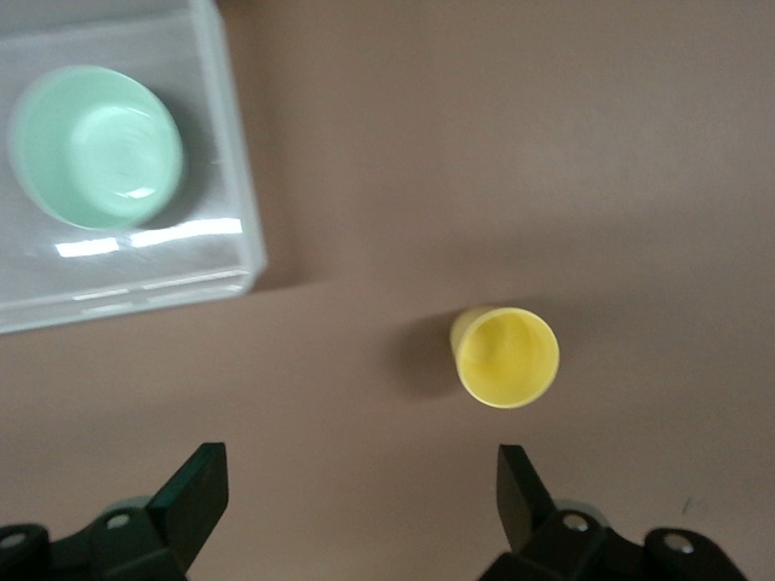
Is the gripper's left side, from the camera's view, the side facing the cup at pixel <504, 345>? no
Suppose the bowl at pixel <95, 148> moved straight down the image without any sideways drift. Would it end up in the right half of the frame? no
